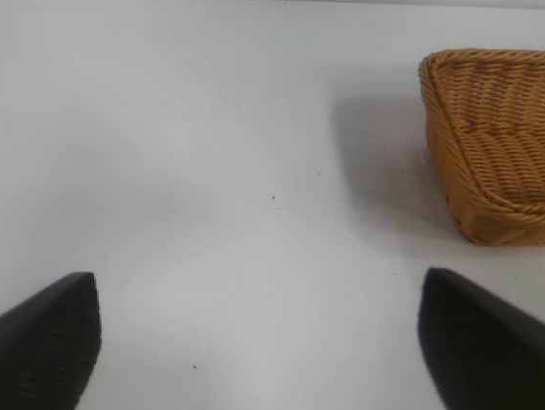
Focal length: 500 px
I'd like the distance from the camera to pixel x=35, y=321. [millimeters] 93 millimeters.
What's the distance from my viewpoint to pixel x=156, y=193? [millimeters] 454 millimeters.
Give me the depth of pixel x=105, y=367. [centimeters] 35.3 centimeters.
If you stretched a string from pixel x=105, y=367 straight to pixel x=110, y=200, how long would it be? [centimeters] 15.3 centimeters.
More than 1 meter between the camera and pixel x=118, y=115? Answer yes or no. No.
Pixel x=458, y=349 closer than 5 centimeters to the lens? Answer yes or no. No.
